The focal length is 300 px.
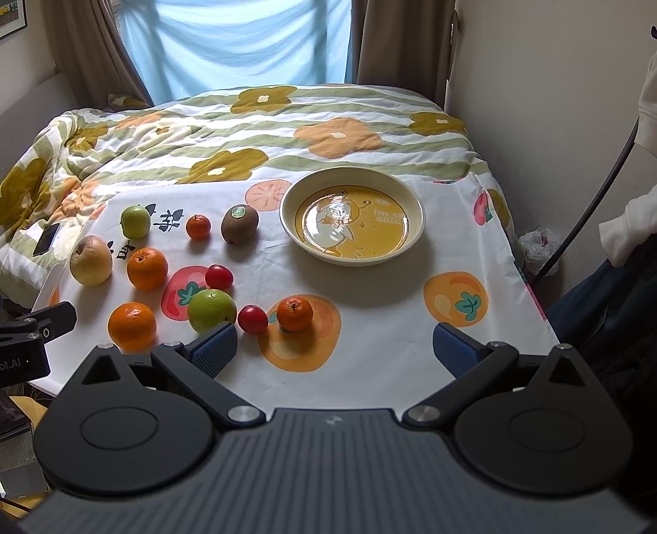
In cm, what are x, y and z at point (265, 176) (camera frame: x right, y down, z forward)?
(-17.9, -20.5, 79.0)

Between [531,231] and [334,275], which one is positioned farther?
[531,231]

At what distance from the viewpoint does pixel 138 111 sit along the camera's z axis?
3.986ft

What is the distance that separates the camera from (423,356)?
310 millimetres

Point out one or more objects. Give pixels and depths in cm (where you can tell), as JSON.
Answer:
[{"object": "tangerine", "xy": [293, 314], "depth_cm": 31.5}, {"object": "black cable", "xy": [595, 201]}, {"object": "empty yellow duck plate", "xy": [369, 222], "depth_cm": 43.7}]

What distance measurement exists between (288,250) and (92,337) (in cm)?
30.2

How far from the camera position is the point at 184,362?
7.7 centimetres

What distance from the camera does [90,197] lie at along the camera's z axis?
0.803 meters

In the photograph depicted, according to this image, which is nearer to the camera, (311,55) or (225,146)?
(225,146)

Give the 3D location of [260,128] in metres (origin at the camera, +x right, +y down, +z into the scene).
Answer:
(-0.255, -0.445, 1.016)

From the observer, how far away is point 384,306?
0.353m

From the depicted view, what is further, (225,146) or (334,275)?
(225,146)

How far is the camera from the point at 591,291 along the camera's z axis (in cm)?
31.9

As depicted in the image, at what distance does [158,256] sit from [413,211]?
0.357 metres

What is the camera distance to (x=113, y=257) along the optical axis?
393 millimetres

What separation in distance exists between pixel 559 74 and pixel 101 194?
1.513m

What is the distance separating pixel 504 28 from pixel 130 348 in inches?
54.17

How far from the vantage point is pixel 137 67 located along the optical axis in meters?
1.274
